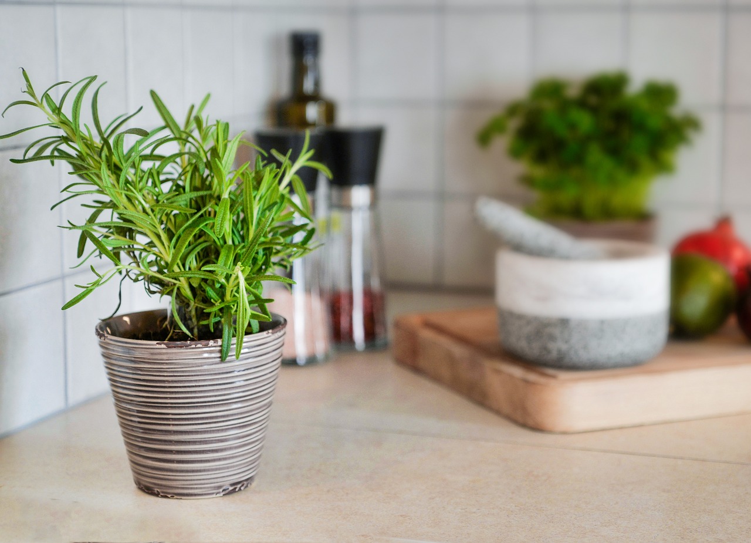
Question: Let me know the depth of the pepper grinder seen at [305, 267]. Report lengths in m. Answer in JSON.
Answer: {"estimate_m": 1.194}

Question: What is the depth value of the gray and white mortar seen at [584, 306]? Report lengths in m. Answer in JSON.
Answer: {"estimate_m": 1.061}

Question: How much is the distance from the dark glass bottle seen at [305, 88] to the pepper grinder seen at [305, 267]? Report lengths in m. Answer in JSON.
Answer: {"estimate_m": 0.225}

Question: Say the depth of the dark glass bottle seen at [305, 88]. Report lengths in m. Answer in JSON.
Answer: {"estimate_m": 1.339}

Question: Guess how far the ribbed ceramic pot seen at [190, 405] is from the lens. Report lengths in m. Answer in JSON.
Answer: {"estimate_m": 0.883}

Question: What's the camera's distance to the stone pestle seen at [531, 233]? Report lengths in m. Answer in JSON.
Answer: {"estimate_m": 1.104}

